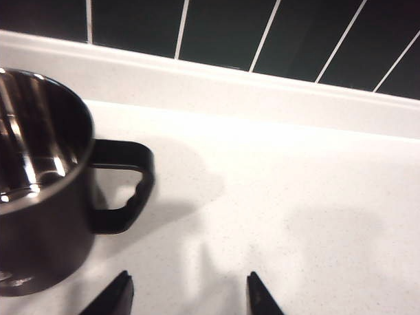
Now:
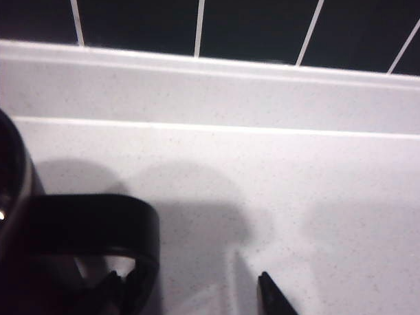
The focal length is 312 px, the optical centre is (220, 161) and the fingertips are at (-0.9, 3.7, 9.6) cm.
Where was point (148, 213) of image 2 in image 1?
[149, 155]
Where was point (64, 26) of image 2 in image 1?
[79, 29]
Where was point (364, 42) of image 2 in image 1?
[298, 60]
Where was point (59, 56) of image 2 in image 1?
[73, 51]
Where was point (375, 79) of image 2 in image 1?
[306, 86]
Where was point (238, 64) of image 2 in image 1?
[206, 68]
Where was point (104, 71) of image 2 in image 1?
[106, 65]
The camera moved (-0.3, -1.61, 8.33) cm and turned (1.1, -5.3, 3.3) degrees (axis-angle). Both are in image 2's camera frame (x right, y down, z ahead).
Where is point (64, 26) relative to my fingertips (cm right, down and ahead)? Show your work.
Same point in image 1: (79, 29)
Lens distortion: small
With the camera's turn undone = (79, 29) rotated by (-1.1, 5.3, -3.3) degrees = (107, 48)
Disparity in x = 107 − 64 = 43 px
Pixels from centre = 107 − 220 = -113 px
Depth = (focal length × move right − pixels from centre × move ahead) ÷ disparity = (312 × (-0.3) − (-113) × 8.33) ÷ 43 = (-93.6 − (-941.29)) ÷ 43 = 847.69 ÷ 43 = 19.7 cm
Right of the camera = (x − centre x) × depth ÷ focal length = (64 − 220) × 19.7 ÷ 312 = -9.8 cm
Down from the camera = (y − centre y) × depth ÷ focal length = (26 − 161) × 19.7 ÷ 312 = -8.5 cm
From the fingertips = (right, down, depth) − fingertips = (-9.8, -8.5, 19.7) − (-0.9, 3.7, 9.6) = (-8.9, -12.2, 10.1) cm
Is that point where the fingertips would close? no
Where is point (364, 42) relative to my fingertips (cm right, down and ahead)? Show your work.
Same point in image 1: (298, 60)
Lens distortion: small
With the camera's turn undone = (298, 60) rotated by (-1.1, 5.3, -3.3) degrees = (323, 59)
Disparity in x = 323 − 364 = -41 px
Pixels from centre = 323 − 220 = 103 px
Depth = (focal length × move right − pixels from centre × move ahead) ÷ disparity = (312 × (-0.3) − 103 × 8.33) ÷ (-41) = (-93.6 − 857.99) ÷ (-41) = -951.59 ÷ (-41) = 23.2 cm
Right of the camera = (x − centre x) × depth ÷ focal length = (364 − 220) × 23.2 ÷ 312 = 10.7 cm
Down from the camera = (y − centre y) × depth ÷ focal length = (42 − 161) × 23.2 ÷ 312 = -8.8 cm
From the fingertips = (right, down, depth) − fingertips = (10.7, -8.8, 23.2) − (-0.9, 3.7, 9.6) = (11.6, -12.5, 13.6) cm
Is that point where the fingertips would close? no
